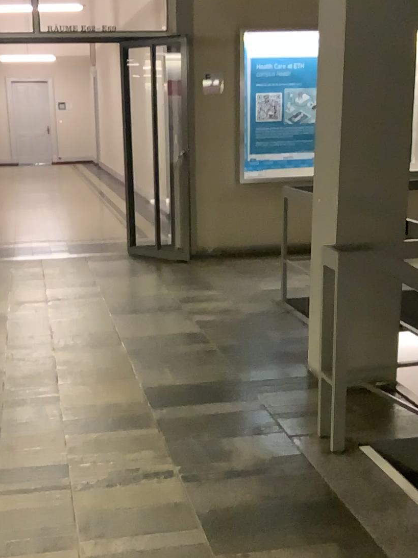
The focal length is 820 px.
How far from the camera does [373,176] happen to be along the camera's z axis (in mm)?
4206

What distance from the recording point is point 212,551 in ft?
9.11

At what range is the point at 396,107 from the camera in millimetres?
4188

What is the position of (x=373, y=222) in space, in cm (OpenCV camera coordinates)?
(83, -28, 419)

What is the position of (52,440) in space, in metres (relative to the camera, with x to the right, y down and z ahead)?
(-0.73, 0.75, 3.72)

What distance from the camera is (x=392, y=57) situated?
4.13 m

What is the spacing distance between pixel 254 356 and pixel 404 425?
1.30 meters

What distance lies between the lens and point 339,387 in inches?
156

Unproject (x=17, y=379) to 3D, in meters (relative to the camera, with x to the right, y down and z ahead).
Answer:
(-1.09, 0.57, 4.57)

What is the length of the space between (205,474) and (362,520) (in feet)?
2.31

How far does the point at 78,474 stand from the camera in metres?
3.36

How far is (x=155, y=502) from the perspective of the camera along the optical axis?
3134 mm

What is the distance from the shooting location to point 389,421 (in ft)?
13.0

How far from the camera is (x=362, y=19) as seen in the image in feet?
13.4
